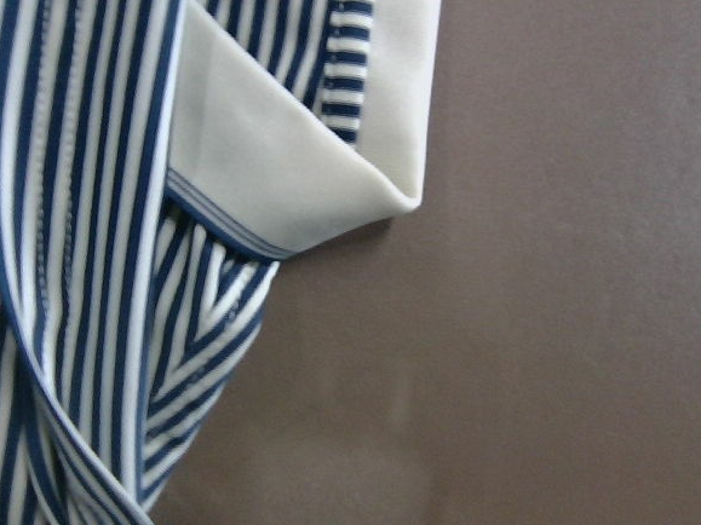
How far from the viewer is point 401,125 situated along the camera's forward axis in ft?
0.497

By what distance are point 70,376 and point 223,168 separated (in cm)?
6.5

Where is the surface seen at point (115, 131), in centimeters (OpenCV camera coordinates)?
(-5.7, -3.2, 13.5)

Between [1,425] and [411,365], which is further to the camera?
[411,365]

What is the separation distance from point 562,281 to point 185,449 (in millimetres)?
122

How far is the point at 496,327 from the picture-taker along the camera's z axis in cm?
17.1

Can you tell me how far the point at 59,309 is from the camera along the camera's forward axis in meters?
0.138

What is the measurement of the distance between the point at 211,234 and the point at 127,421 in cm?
5.1

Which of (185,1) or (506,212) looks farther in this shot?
(506,212)

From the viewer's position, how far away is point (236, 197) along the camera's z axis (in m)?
0.141

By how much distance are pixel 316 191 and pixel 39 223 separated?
6.8cm

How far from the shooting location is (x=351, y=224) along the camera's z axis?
146 mm

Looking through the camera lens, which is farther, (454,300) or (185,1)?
(454,300)

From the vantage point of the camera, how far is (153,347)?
5.63 inches

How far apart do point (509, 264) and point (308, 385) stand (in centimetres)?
7.0

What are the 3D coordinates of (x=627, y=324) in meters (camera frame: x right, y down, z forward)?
(0.089, 0.020, 0.181)

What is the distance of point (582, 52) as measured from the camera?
172 mm

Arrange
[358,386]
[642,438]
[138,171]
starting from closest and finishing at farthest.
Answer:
1. [138,171]
2. [358,386]
3. [642,438]

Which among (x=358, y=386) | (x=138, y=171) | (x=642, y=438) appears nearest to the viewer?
(x=138, y=171)

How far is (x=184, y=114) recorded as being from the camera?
0.141m

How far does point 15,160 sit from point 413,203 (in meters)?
0.098

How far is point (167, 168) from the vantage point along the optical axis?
139mm

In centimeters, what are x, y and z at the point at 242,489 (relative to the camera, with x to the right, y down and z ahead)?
(-3.0, 6.4, 15.7)
